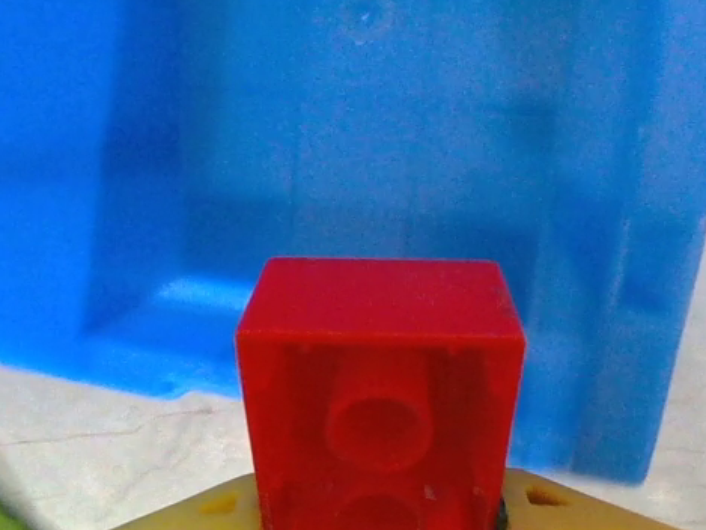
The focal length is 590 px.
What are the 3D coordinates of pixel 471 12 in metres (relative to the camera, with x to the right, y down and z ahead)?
(0.035, -0.074, 0.175)

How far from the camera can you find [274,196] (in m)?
0.204

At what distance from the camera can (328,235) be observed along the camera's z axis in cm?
20.1

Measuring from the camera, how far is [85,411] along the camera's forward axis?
252 millimetres

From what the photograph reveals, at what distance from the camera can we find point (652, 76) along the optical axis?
6.50 inches

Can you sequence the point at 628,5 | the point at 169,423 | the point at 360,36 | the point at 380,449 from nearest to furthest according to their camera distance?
the point at 380,449 < the point at 628,5 < the point at 360,36 < the point at 169,423

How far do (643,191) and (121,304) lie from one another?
0.162 metres

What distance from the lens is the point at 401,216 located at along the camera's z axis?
0.634 ft

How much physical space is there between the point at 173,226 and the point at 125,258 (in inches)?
1.10

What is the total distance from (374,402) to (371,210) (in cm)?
13.2

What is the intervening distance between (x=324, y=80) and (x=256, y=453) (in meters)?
0.145

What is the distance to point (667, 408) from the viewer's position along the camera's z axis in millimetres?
187

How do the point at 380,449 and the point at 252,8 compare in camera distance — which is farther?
the point at 252,8

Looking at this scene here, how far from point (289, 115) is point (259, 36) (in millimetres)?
26

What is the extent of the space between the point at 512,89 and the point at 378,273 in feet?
0.392

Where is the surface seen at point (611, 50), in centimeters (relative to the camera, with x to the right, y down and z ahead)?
(7.4, -6.1, 16.7)

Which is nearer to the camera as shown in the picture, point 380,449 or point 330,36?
point 380,449

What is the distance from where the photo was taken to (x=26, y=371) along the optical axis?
25.6 centimetres

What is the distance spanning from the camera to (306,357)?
0.220 ft

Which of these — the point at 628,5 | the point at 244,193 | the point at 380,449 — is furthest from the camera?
the point at 244,193

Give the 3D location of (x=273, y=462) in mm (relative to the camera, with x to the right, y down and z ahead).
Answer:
(-10, 25, 73)

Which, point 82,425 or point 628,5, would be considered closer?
point 628,5

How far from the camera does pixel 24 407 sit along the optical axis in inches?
10.25
